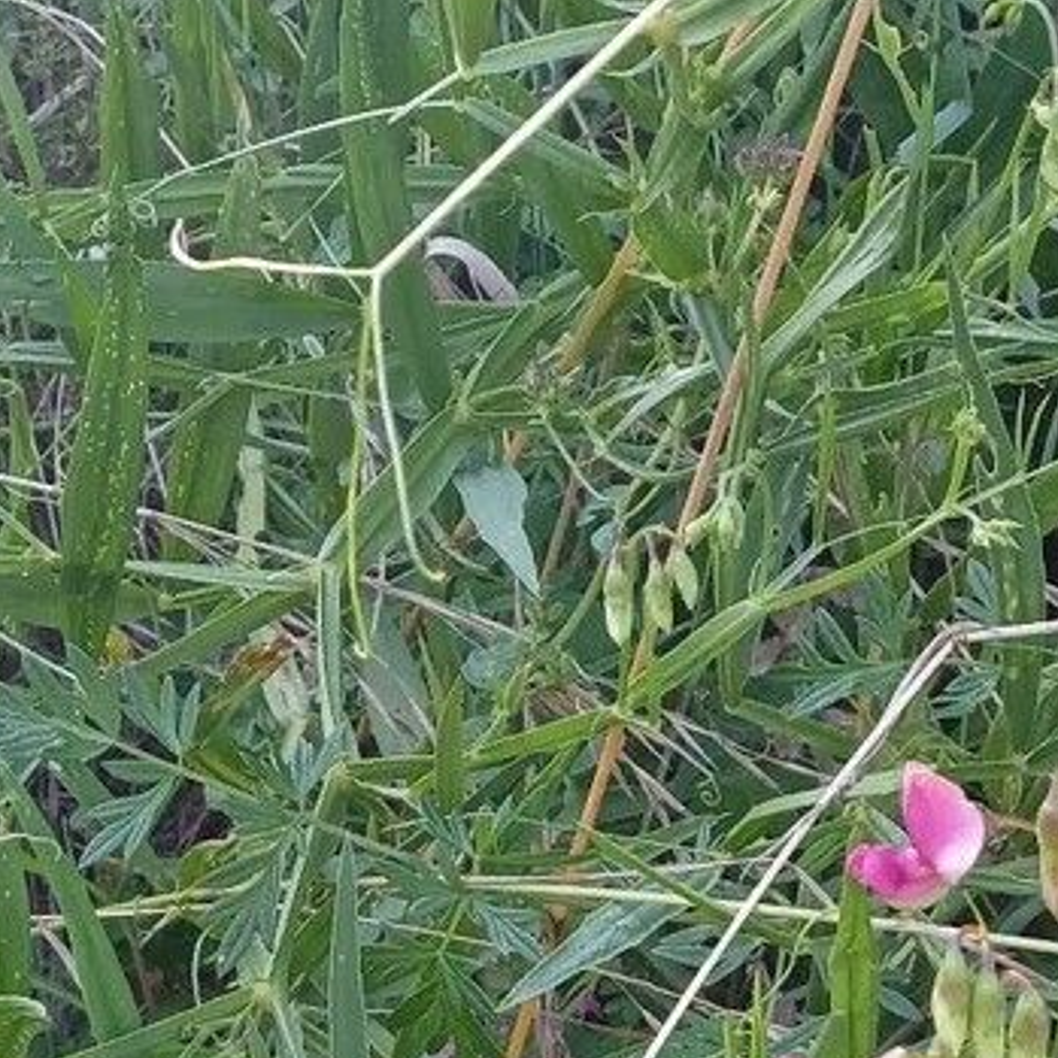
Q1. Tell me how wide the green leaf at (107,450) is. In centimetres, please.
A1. Around 1.3 centimetres.

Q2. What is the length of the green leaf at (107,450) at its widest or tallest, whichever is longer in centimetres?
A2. Around 8.3 centimetres.

